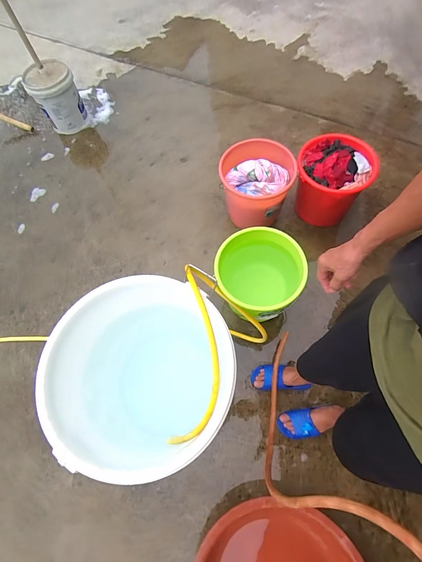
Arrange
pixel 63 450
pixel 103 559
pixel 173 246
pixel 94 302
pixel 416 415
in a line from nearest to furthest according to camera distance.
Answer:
pixel 416 415, pixel 63 450, pixel 94 302, pixel 103 559, pixel 173 246

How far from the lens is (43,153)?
5.596ft

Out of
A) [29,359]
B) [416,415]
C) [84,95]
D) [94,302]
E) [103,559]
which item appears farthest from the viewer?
[84,95]

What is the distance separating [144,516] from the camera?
1.057 m

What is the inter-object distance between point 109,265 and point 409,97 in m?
2.192

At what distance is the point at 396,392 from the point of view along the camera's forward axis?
473 millimetres

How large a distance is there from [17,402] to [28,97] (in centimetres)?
152.1

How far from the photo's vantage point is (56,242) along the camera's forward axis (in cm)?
154.2

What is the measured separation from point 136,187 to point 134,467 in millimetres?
1399

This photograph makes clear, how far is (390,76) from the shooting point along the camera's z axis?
2.037m

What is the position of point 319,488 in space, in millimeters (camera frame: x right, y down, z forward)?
(400, 767, 1089)

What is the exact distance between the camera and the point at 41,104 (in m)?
1.605

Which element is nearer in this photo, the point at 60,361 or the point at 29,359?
the point at 60,361

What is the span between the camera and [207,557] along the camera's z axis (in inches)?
36.65

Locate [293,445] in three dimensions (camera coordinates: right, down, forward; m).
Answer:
(0.323, 0.647, 1.160)

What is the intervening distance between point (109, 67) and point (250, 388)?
2.364 m

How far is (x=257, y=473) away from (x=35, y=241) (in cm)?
148.5

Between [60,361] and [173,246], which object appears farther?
[173,246]

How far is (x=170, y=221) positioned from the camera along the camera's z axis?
1596mm

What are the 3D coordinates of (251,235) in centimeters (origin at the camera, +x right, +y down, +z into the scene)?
(16.4, -18.5, 121.1)

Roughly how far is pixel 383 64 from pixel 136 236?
212.6 cm

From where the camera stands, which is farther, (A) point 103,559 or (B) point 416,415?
(A) point 103,559

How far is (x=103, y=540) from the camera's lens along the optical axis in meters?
1.036
